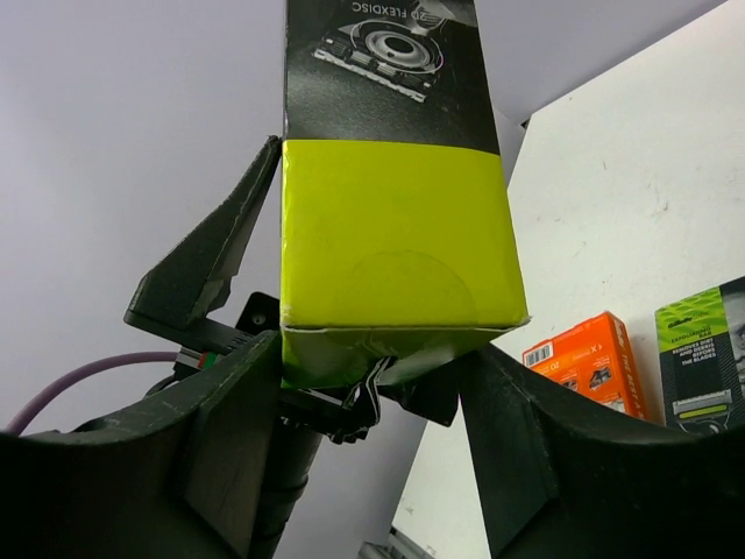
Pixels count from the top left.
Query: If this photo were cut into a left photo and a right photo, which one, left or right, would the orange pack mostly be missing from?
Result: Left.
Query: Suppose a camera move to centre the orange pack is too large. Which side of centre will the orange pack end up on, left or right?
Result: Left.
